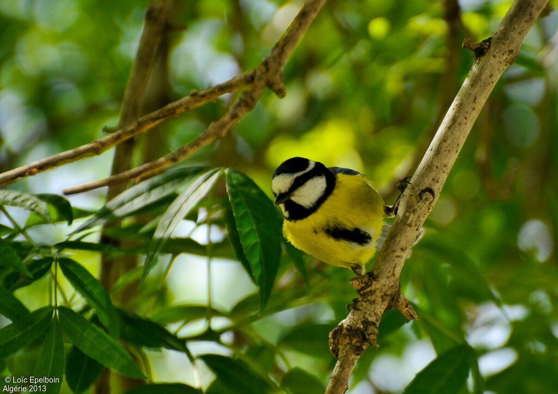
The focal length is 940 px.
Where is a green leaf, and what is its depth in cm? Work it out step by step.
Pixel: (256, 230)
Edges: (239, 172), (265, 305)
Apparent span = sqrt((265 - 239)**2 + (305 - 172)**2) = 136 px
Actual span ~ 7.0 cm
Depth = focal length * actual span / apparent span = 940 * 7.0 / 136 = 48.4 cm
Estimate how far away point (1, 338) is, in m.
0.47
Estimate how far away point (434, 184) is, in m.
0.47
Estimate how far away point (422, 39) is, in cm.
72.3
